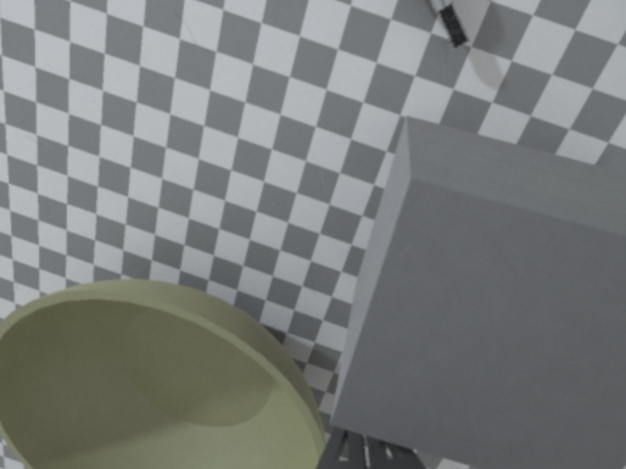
Give the depth of the cube at (525, 312) relative to the camera. Answer in centimeters. Answer: 7.1 centimeters.
Along the viewing direction, how far away is the bowl at (152, 402)? Answer in centimeters. Answer: 18.8 centimeters.
Now find how far the cube at (525, 312) is from the spot at (83, 201). Answer in centimeters. Answer: 14.8 centimeters.
How far do you reckon the bowl at (152, 402) is from the spot at (154, 73)? Answer in centimeters. Answer: 13.9 centimeters.
closest to cam between the spot at (583, 40) and the spot at (83, 201)? Answer: The spot at (583, 40).
